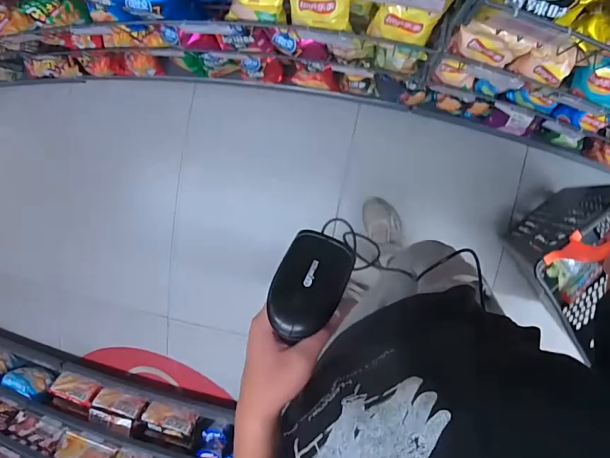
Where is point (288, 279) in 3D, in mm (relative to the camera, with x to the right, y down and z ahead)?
(-16, 46, 399)

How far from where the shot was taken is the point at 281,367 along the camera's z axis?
1.324 feet

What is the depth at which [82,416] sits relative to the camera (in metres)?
1.350

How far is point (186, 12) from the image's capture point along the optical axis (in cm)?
72.1

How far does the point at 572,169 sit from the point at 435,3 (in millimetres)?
1041

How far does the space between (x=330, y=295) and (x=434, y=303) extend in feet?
0.544

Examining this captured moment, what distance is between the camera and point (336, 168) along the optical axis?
1.444 m

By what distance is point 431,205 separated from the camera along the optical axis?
141.1cm

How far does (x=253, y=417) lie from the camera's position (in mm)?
404

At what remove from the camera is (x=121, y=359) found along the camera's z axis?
1.626 meters

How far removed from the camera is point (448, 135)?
135.7 centimetres

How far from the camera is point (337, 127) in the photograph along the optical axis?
1.439 metres

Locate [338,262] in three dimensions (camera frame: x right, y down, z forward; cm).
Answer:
(3.1, 3.1, 40.4)

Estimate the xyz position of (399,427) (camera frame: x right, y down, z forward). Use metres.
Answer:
(0.068, 0.146, 0.293)
